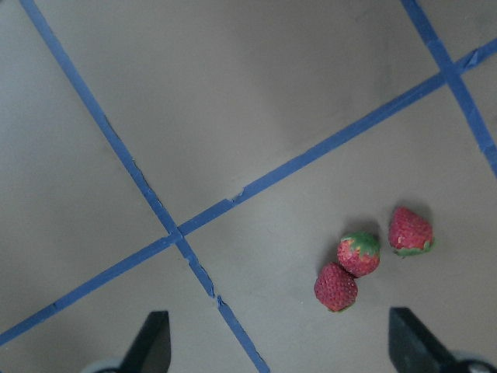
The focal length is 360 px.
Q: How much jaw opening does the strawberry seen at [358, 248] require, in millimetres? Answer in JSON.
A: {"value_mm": 29}
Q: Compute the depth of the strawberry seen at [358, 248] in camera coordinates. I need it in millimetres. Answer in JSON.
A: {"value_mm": 264}
